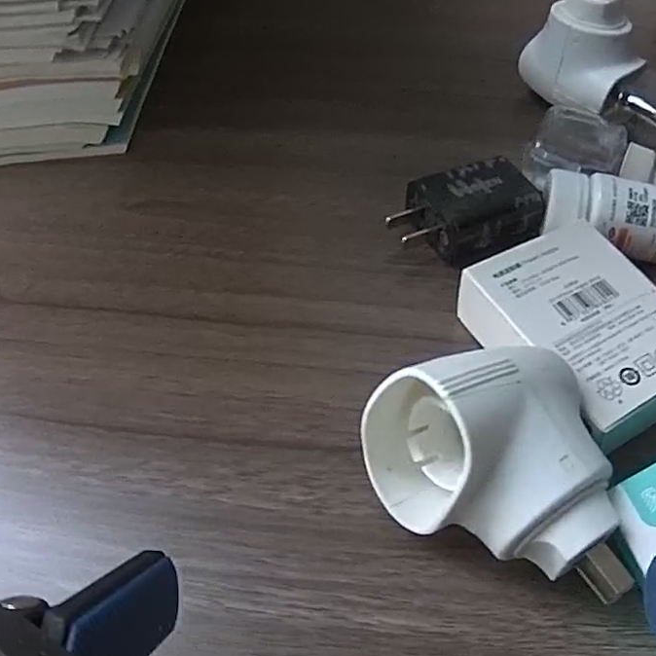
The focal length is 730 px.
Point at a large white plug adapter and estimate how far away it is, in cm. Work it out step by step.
Pixel: (478, 441)
Edges: (444, 356), (523, 558)
Size in the image = √((523 - 444)² + (558 - 356)²) = 217 px
Real size ≈ 5.9 cm
Depth = focal length × real size / size in the image = 730 × 5.9 / 217 = 19.8 cm
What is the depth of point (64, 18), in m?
0.242
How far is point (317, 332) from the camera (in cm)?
26.4
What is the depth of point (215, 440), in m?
0.236
